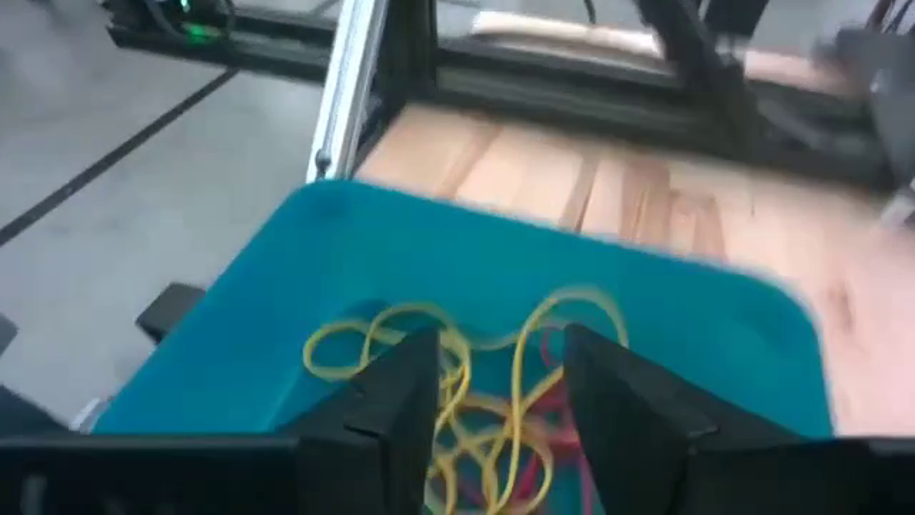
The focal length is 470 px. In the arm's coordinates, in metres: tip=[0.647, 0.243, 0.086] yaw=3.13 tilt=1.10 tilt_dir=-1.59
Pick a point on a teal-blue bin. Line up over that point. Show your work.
Teal-blue bin: at (360, 243)
Where the gripper would land: (485, 465)
Gap right in the image: about -0.052 m
Gap up in the image: about 0.077 m
Image right, in the arm's axes = (cos(yaw), sin(yaw)) = (cos(3.13), sin(3.13)) = (-1.000, 0.012)
Image up, in the arm's axes = (-sin(yaw), cos(yaw)) = (-0.012, -1.000)
Move = gap right * image right + gap up * image up = -0.052 * (-1.000, 0.012) + 0.077 * (-0.012, -1.000) = (0.051, -0.078) m
New position = tip + move = (0.647, 0.243) + (0.051, -0.078) = (0.698, 0.165) m
Distance to move = sqrt(0.051^2 + (-0.078)^2) = 0.093 m
Lined up before the move (within 0.02 m)? 0.093 >= 0.02, so no
